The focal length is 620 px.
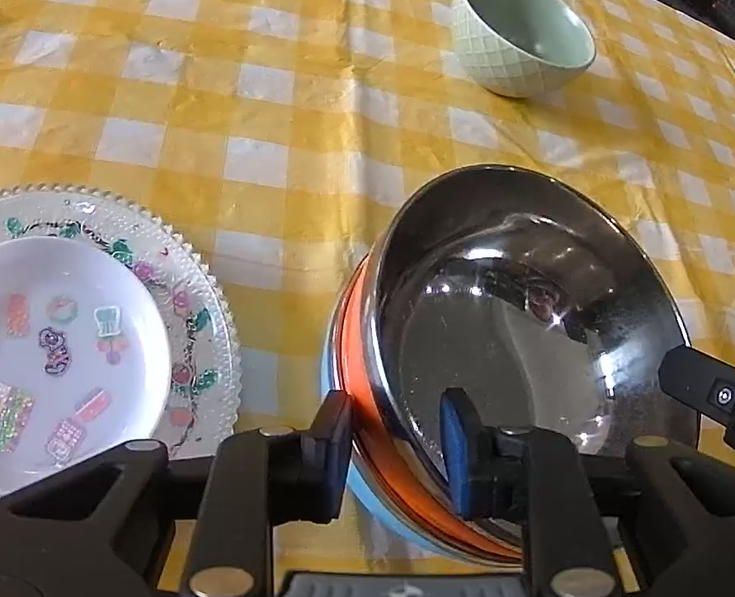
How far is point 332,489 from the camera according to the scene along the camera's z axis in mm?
102

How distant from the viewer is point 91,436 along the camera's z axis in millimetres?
202

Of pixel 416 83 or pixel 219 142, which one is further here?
pixel 416 83

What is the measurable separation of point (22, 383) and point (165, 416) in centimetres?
5.6

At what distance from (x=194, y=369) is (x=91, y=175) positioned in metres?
0.113

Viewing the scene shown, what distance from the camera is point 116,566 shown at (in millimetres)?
62

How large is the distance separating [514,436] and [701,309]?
1.019ft

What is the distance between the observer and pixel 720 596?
0.053 meters

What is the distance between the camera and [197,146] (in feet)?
0.962

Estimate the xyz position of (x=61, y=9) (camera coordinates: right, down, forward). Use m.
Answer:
(-0.185, -0.168, 0.305)

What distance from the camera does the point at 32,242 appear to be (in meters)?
0.213

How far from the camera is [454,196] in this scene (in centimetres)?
18.7

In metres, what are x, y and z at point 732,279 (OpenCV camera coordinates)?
(0.262, -0.011, 0.388)

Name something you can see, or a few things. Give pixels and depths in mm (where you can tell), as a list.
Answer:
- yellow checked cloth [155, 38]: 317 mm
- pale green bowl [522, 42]
- light-blue bowl [386, 512]
- patterned glass plate [204, 302]
- white plate [40, 364]: 206 mm

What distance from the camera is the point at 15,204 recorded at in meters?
0.228

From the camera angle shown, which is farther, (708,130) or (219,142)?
(708,130)

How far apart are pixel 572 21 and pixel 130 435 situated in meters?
0.373

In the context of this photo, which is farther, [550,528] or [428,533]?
[428,533]
